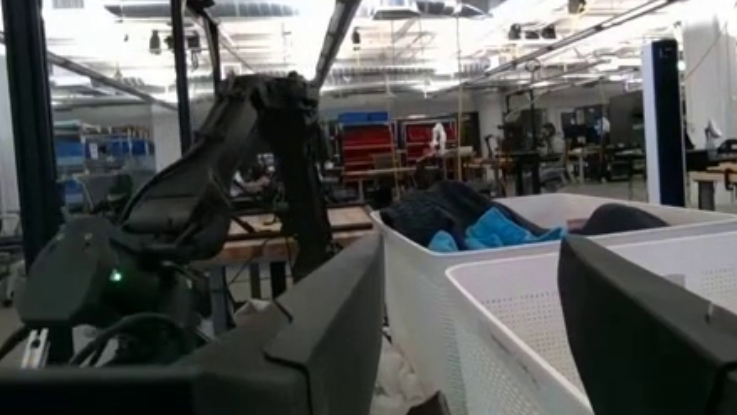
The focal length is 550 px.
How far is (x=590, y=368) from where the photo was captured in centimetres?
8.8

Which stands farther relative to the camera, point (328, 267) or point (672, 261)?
point (672, 261)

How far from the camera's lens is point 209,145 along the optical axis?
1.747 ft

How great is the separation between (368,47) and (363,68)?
20.7 centimetres

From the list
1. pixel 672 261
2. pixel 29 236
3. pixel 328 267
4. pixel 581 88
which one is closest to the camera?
pixel 328 267

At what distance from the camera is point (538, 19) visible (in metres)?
5.16

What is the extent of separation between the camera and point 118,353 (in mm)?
409

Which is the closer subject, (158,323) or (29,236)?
(158,323)

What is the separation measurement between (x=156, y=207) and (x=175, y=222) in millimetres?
28

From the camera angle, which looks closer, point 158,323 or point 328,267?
point 328,267

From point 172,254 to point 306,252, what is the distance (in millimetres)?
255

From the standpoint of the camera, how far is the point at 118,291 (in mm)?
402

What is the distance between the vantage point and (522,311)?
0.38 meters

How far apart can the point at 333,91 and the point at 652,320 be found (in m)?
5.45

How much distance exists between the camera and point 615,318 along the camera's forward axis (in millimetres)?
78

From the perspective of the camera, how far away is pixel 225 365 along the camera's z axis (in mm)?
60

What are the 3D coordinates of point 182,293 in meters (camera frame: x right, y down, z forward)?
(-0.148, 0.067, 0.453)

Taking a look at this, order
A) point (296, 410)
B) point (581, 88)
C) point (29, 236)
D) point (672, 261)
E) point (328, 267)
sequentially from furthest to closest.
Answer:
point (581, 88)
point (29, 236)
point (672, 261)
point (328, 267)
point (296, 410)

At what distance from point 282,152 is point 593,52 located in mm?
5391

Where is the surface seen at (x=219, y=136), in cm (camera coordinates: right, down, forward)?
(-14.5, -7.0, 54.0)

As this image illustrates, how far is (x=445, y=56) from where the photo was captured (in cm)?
536.6

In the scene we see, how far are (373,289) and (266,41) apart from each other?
550.2 cm

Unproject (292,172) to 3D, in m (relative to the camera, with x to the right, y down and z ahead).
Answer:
(-0.089, -0.044, 0.663)
